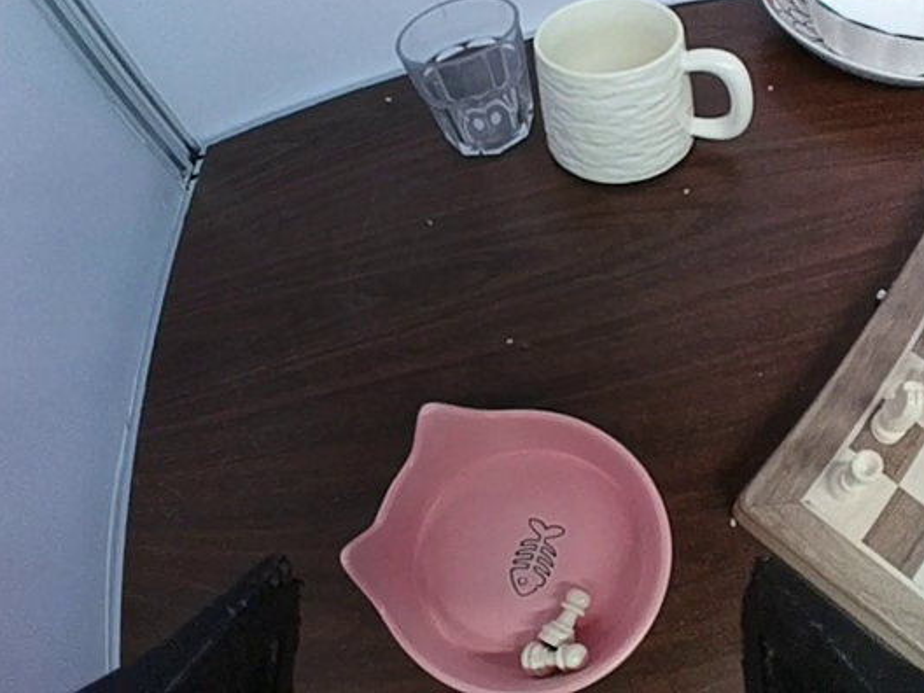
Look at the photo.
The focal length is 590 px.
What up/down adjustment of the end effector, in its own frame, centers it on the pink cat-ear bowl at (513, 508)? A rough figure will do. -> Down: 12 centimeters
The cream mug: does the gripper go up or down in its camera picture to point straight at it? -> Up
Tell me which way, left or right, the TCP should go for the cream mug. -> Right
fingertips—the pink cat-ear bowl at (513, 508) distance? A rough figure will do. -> Around 18 centimeters
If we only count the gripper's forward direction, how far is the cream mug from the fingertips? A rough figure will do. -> Around 27 centimeters
